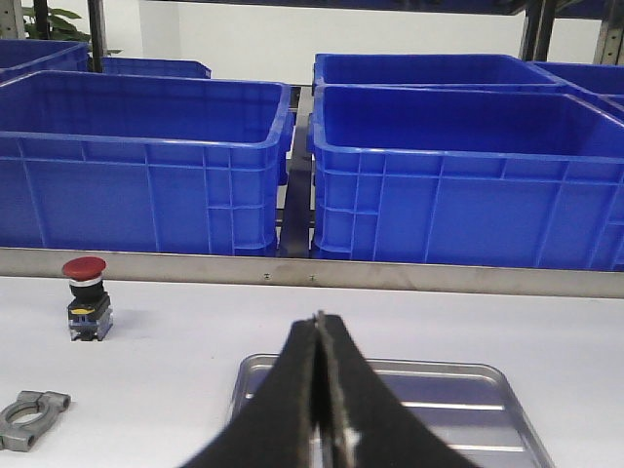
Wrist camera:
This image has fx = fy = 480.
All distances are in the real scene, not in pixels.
(1) How far is it from the spot at pixel [45, 177] over to the spot at pixel [370, 372]?
Solution: 57.1 cm
(2) What's the depth of the spot at pixel [568, 406] in this frame?
Solution: 40.8 cm
(3) Estimate the camera's range to the spot at pixel [115, 195].
Solution: 56.1 cm
(4) In this picture, how far from the camera is the spot at pixel [370, 372]?
Solution: 8.8 cm
(5) What's the z-distance of the spot at pixel [155, 430] from the camera?
Solution: 36.7 cm
(6) Distance between the spot at pixel [237, 97] and the spot at pixel [155, 430] please
Solution: 56.4 cm
(7) What distance separates the spot at pixel [115, 195] from the spot at pixel [568, 406]?
Solution: 51.0 cm
